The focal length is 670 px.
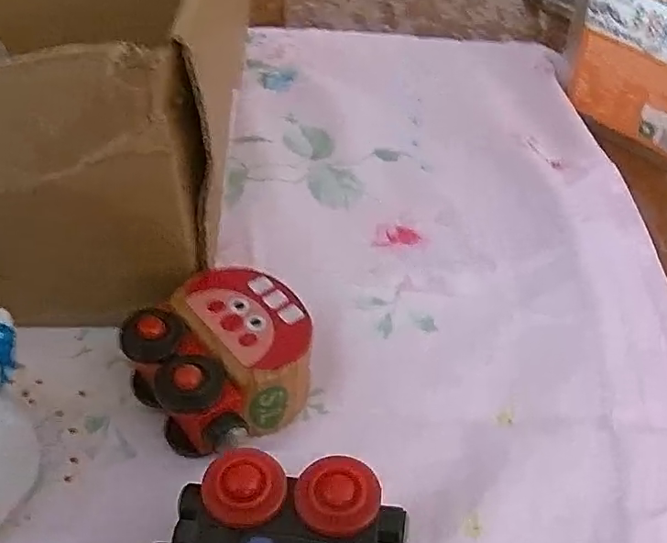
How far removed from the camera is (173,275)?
0.21 m

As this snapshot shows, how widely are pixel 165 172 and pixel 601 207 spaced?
0.638ft

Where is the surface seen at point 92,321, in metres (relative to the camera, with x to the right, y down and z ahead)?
(-0.081, 0.015, 0.221)

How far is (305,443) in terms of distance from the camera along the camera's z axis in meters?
0.20

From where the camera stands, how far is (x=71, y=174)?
0.567 feet

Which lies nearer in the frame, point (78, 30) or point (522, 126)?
point (522, 126)

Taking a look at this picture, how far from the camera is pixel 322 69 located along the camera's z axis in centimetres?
35.8

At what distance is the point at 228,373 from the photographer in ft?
0.60

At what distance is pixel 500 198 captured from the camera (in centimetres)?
28.6

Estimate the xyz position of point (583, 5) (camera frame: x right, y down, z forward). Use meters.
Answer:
(0.124, -0.138, 0.309)

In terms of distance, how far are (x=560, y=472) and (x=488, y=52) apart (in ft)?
0.88

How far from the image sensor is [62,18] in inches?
13.76

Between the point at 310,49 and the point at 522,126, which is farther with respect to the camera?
the point at 310,49

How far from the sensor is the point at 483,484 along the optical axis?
18.9 centimetres

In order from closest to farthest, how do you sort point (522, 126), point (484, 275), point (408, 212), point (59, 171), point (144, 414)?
1. point (59, 171)
2. point (144, 414)
3. point (484, 275)
4. point (408, 212)
5. point (522, 126)

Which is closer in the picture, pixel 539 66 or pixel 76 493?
pixel 76 493

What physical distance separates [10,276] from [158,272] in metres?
0.05

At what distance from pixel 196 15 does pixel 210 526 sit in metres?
0.12

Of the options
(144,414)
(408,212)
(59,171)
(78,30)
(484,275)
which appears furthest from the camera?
(78,30)

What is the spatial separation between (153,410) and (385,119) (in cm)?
18.7

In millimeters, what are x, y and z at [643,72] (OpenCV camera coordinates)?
(149, -102, 298)

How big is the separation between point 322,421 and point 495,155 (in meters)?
0.17

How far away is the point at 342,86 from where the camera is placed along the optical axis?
0.34 metres
